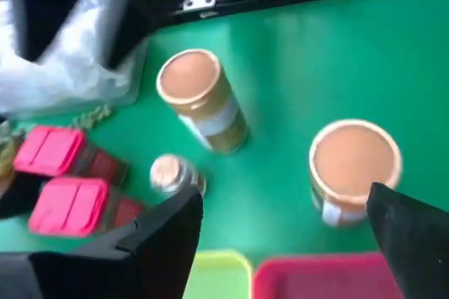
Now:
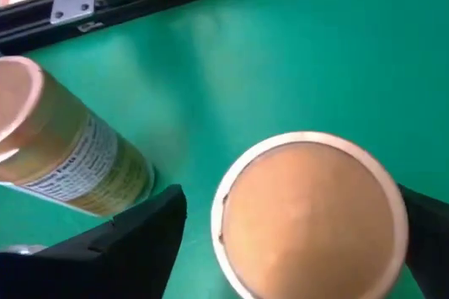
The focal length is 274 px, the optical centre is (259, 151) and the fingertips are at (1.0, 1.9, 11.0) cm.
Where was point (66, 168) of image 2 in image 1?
[217, 116]
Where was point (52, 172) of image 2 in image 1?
[211, 117]
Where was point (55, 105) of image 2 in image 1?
[223, 81]
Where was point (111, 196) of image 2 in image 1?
[227, 139]
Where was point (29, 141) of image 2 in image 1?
[210, 99]
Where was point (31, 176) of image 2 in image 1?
[203, 117]
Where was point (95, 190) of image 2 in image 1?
[222, 133]
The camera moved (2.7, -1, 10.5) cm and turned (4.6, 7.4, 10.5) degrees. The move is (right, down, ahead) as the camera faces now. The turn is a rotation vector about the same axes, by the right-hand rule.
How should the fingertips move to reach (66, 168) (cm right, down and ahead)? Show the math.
Match in image 1: (217, 116)
Lens distortion: small
Without the rotation = (217, 116) rotated by (-4.6, -7.4, -10.5) degrees = (177, 149)
Disparity in x = 177 - 66 = 111 px
Pixels from centre = 177 - 259 = -82 px
Depth = (focal length · move right - pixels from centre · move ahead) / disparity = (274 · 2.7 - (-82) · 10.5) / 111 = (739.8 - (-861)) / 111 = 1600.8 / 111 = 14.4 cm
Right of the camera ≈ -10.3 cm
Down from the camera ≈ 0.9 cm
From the fingertips = (right, down, depth) - fingertips = (-10.3, 0.9, 14.4) - (1.0, 1.9, 11.0) = (-11.3, -1.0, 3.4) cm
Between the fingers? no
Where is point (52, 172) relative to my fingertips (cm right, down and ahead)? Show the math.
Match in image 1: (211, 117)
Lens distortion: small
Without the rotation = (211, 117) rotated by (-4.6, -7.4, -10.5) degrees = (170, 151)
Disparity in x = 170 - 52 = 118 px
Pixels from centre = 170 - 259 = -89 px
Depth = (focal length · move right - pixels from centre · move ahead) / disparity = (274 · 2.7 - (-89) · 10.5) / 118 = (739.8 - (-934.5)) / 118 = 1674.3 / 118 = 14.2 cm
Right of the camera ≈ -10.9 cm
Down from the camera ≈ 1.1 cm
From the fingertips = (right, down, depth) - fingertips = (-10.9, 1.1, 14.2) - (1.0, 1.9, 11.0) = (-11.9, -0.8, 3.2) cm
Between the fingers? no
